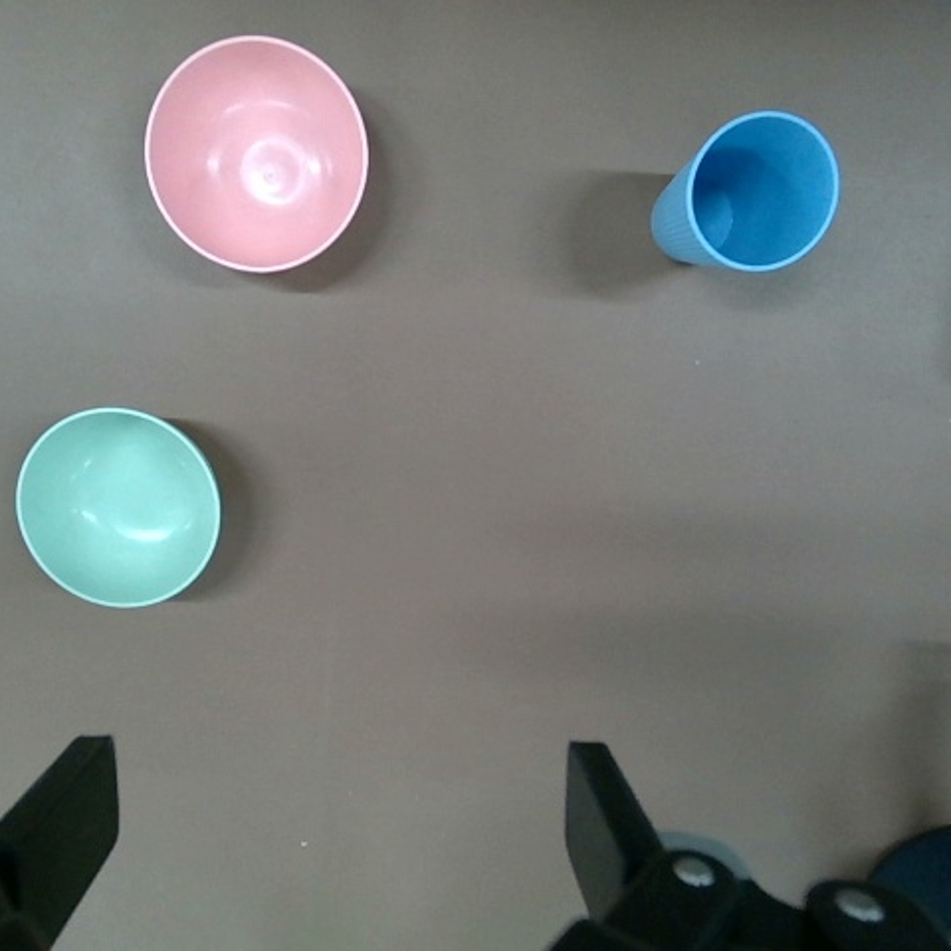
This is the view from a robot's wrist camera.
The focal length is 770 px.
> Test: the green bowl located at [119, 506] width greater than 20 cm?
no
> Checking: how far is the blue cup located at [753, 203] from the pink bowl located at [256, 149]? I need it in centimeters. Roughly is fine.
32 cm
